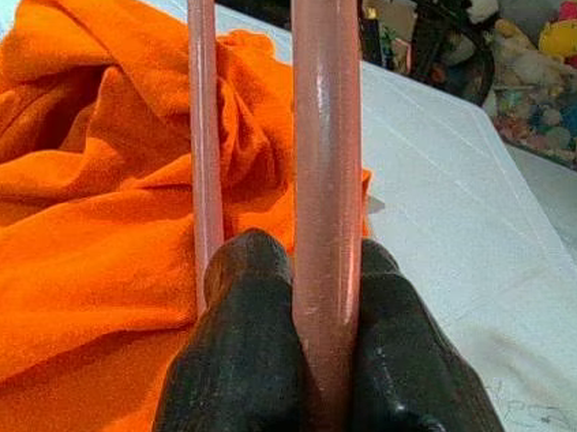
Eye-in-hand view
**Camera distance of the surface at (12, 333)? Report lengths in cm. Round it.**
12cm

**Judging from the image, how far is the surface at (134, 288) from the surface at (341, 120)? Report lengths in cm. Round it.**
8cm

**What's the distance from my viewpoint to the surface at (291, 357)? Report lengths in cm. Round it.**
6cm

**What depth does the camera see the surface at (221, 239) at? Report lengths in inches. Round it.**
5in

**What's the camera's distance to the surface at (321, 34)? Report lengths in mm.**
72mm

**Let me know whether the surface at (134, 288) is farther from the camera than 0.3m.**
nope

